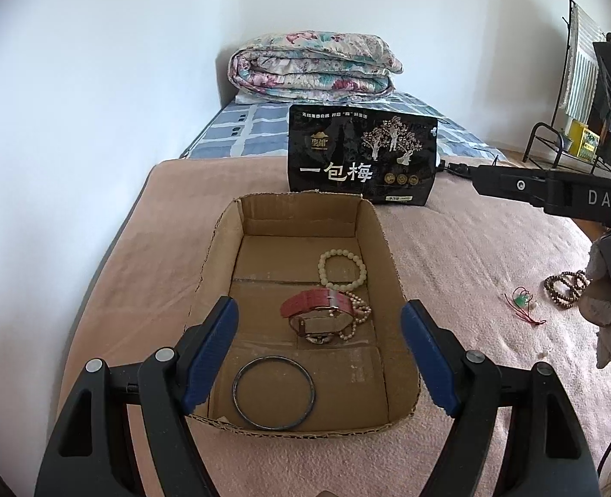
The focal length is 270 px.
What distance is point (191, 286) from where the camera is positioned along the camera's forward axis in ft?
0.96

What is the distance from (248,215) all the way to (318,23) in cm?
142.7

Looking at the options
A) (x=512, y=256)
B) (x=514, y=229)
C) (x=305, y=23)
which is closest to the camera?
(x=512, y=256)

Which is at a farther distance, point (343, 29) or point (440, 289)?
point (343, 29)

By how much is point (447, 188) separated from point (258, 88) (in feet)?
2.78

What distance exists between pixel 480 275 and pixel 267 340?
284 mm

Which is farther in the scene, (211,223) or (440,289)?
(211,223)

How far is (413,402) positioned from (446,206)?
1.222 feet

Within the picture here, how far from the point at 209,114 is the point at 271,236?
747 mm

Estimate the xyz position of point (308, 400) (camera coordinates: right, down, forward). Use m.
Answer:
(0.001, 0.130, 0.201)

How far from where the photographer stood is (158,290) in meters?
0.29

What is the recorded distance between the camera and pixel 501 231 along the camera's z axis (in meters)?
0.37

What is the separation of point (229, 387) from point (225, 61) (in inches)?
48.59

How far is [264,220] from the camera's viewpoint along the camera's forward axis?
34.3 centimetres

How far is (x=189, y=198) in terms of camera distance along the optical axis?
16.87 inches

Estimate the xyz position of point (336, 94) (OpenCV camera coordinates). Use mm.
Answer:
(128, -657, 999)

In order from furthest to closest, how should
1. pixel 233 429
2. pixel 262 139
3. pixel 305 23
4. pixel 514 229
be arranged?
pixel 305 23, pixel 262 139, pixel 514 229, pixel 233 429

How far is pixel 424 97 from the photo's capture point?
4.664ft

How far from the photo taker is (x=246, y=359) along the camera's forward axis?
22.9cm

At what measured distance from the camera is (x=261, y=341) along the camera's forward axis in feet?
0.80

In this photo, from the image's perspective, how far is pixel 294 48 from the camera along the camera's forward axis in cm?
82.5

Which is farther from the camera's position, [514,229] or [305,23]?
[305,23]

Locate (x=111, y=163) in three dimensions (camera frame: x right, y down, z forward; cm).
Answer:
(-32.1, -13.2, 33.7)
